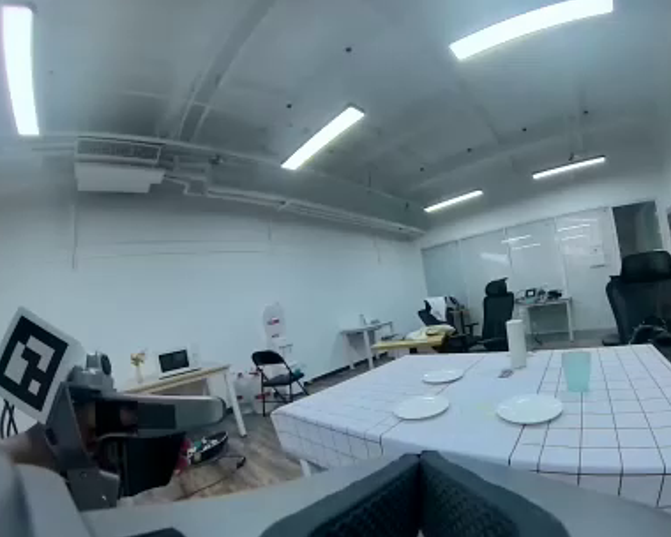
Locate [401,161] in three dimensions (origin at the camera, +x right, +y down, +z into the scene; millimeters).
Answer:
(1184, -2108, 5045)

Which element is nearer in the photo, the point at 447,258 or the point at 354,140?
the point at 354,140

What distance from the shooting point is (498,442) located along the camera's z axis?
0.364 metres

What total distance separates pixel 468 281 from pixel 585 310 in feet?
8.550

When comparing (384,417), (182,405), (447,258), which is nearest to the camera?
(182,405)

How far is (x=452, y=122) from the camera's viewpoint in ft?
12.617

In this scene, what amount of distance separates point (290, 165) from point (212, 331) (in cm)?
227.5

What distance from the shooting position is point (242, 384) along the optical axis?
333.0 cm

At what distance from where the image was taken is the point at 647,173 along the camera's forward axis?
2686mm

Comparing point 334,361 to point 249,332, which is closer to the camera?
point 249,332

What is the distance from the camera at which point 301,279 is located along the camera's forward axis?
4536 mm

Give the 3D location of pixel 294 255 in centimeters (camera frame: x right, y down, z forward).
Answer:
(-68.1, -22.0, 458.9)

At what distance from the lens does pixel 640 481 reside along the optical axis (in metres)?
0.134

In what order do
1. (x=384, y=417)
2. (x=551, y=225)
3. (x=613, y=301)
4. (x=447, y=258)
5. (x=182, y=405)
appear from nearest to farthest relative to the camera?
(x=182, y=405) < (x=384, y=417) < (x=613, y=301) < (x=551, y=225) < (x=447, y=258)

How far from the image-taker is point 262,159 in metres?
3.446

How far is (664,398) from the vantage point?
235mm

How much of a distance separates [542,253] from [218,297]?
573.4 centimetres

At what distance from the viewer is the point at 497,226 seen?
508.0 cm

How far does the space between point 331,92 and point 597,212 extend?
501.0 centimetres

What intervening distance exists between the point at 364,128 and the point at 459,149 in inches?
75.71

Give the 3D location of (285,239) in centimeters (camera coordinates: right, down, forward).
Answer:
(-82.4, -47.8, 458.6)

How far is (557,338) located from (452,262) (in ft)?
9.720

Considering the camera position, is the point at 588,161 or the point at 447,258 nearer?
the point at 588,161
